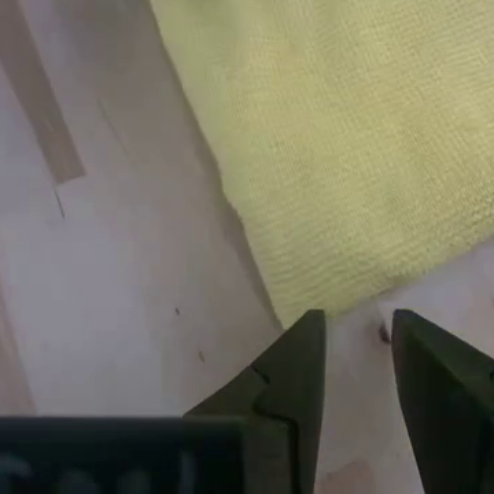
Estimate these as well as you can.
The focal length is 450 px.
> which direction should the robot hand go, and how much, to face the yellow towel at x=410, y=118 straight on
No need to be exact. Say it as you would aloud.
one inch right; two inches up
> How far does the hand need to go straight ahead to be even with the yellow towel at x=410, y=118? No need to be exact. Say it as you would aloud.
one inch
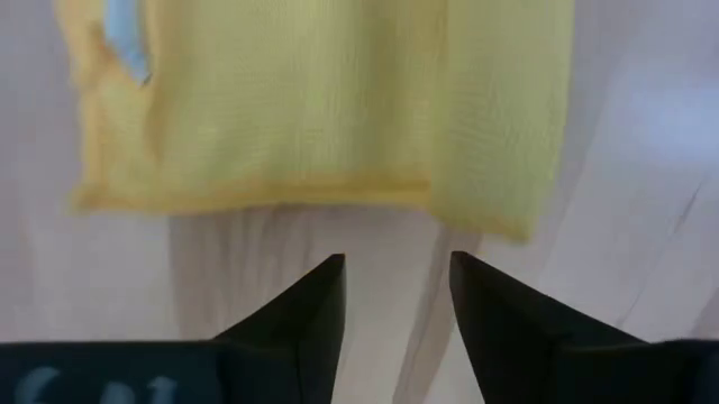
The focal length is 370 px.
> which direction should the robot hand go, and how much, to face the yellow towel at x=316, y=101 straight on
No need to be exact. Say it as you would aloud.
one inch left; two inches up
